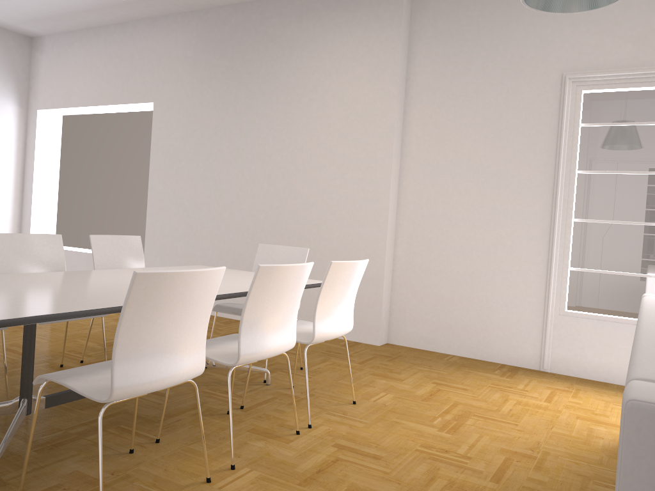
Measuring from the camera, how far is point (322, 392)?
3.78m

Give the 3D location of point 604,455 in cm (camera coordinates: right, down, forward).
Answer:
(147, 118, 302)

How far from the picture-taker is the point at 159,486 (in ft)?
7.70

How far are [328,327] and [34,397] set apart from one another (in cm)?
153

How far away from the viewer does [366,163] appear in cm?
548

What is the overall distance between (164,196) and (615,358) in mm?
5034

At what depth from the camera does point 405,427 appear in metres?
3.23

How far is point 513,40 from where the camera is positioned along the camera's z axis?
4987mm

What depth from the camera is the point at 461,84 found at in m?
5.21

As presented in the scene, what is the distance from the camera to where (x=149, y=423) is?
3.03m

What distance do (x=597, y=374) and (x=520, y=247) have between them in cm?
120

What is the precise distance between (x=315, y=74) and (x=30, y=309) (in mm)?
4201

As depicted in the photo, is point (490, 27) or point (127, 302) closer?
point (127, 302)

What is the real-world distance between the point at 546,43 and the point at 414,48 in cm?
120

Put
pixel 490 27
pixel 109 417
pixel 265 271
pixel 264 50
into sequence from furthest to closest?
1. pixel 264 50
2. pixel 490 27
3. pixel 109 417
4. pixel 265 271

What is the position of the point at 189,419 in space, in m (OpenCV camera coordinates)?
(-0.76, 1.03, 3.12)

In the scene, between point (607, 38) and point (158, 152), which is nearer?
point (607, 38)

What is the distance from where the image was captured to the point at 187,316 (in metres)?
2.21

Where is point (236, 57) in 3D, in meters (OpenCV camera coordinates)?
(-1.01, -1.95, 6.30)

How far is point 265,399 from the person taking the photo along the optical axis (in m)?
3.55

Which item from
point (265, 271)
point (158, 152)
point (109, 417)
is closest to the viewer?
point (265, 271)

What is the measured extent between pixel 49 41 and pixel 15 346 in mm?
5242

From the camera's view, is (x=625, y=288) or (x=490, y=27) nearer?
(x=625, y=288)
